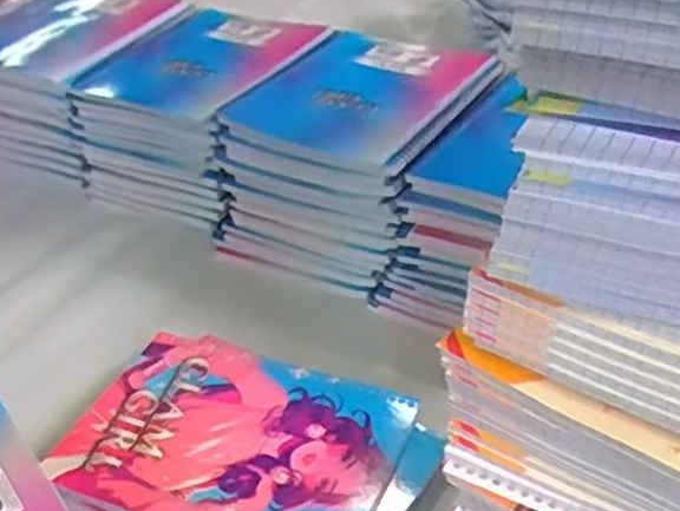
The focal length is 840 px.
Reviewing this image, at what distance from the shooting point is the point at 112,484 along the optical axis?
19.11 inches

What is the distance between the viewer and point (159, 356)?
0.584 meters

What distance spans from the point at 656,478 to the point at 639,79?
149 millimetres

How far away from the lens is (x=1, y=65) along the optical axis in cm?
93.1

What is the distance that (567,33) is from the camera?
0.256 metres

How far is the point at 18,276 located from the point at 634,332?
579mm

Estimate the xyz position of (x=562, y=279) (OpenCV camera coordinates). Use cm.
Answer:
(7.8, 0.9, 29.9)

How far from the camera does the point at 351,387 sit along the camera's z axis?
55.2 centimetres

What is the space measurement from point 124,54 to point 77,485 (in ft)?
1.487

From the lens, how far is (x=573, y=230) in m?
0.280

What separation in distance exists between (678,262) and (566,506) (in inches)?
5.49

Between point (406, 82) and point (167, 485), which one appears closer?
point (167, 485)

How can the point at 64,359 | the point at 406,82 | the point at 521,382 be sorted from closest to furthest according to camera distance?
the point at 521,382
the point at 64,359
the point at 406,82

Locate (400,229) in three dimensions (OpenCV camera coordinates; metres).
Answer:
(0.045, -0.019, 0.629)

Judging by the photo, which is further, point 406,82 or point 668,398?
point 406,82

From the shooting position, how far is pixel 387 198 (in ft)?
2.012

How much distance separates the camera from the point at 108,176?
80.5cm

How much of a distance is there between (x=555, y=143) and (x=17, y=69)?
82.6 centimetres

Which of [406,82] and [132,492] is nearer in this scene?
[132,492]

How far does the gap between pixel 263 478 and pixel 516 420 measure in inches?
7.51

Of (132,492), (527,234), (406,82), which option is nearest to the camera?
(527,234)

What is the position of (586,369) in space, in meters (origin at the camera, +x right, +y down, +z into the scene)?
(0.092, 0.043, 0.318)

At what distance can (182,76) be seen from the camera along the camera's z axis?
0.751 m
